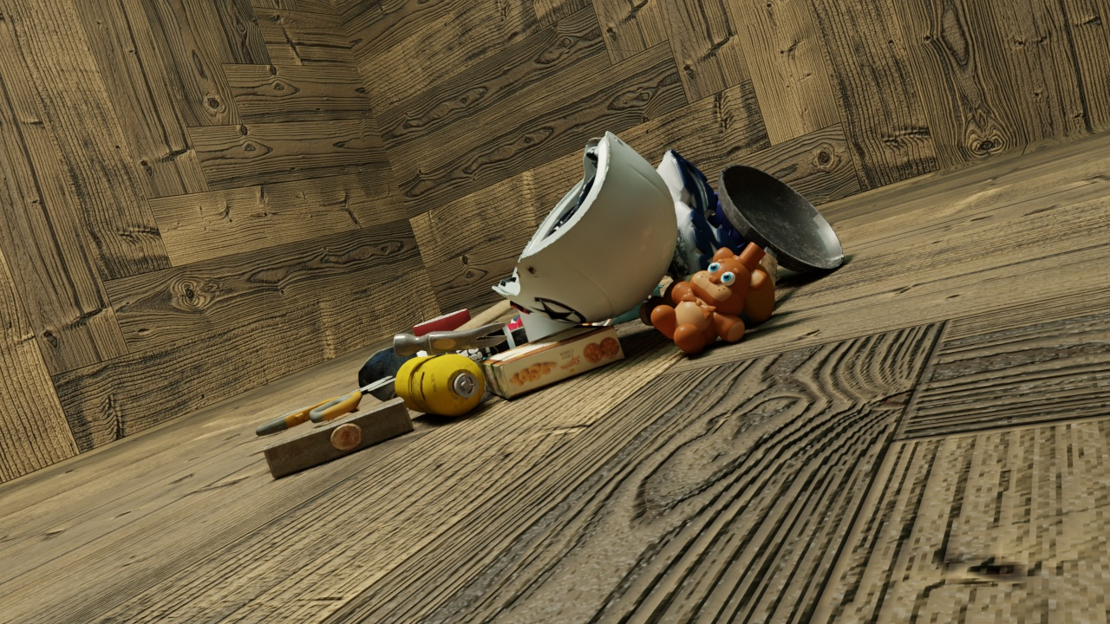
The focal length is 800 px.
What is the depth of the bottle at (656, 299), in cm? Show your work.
Edge pixels: (639, 309), (776, 266)
True size across the line of sight ≈ 16.2 cm
Apparent size = √((776 − 639)² + (309 − 266)²) = 144 px
Distance from the camera = focal length × true size / apparent size = 800 × 16.2 / 144 = 90.0 cm
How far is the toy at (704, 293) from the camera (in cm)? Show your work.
Edge pixels: (659, 331), (765, 252)
True size across the line of sight ≈ 13.3 cm
Apparent size = √((765 − 659)² + (331 − 252)²) = 132 px
Distance from the camera = focal length × true size / apparent size = 800 × 13.3 / 132 = 80.6 cm
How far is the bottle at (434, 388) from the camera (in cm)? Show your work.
Edge pixels: (394, 383), (485, 383)
True size across the line of sight ≈ 10.4 cm
Apparent size = 485 − 394 = 91 px
Distance from the camera = focal length × true size / apparent size = 800 × 10.4 / 91 = 91.4 cm
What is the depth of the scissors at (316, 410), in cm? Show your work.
Edge pixels: (257, 436), (393, 385)
True size across the line of sight ≈ 18.1 cm
Apparent size = √((393 − 257)² + (436 − 385)²) = 145 px
Distance from the camera = focal length × true size / apparent size = 800 × 18.1 / 145 = 99.9 cm
